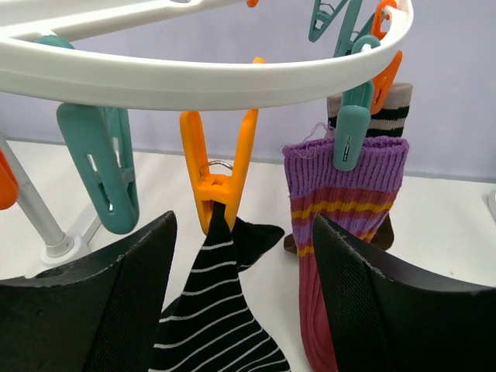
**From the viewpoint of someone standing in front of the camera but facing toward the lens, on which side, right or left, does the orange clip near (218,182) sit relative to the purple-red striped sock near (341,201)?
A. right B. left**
A

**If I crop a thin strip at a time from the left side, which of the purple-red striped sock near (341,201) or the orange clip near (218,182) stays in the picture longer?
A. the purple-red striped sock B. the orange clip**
A

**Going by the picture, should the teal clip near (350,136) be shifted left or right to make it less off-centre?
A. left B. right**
A

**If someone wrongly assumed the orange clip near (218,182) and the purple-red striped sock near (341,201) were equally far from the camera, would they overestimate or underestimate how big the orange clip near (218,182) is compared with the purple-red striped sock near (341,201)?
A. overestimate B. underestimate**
A

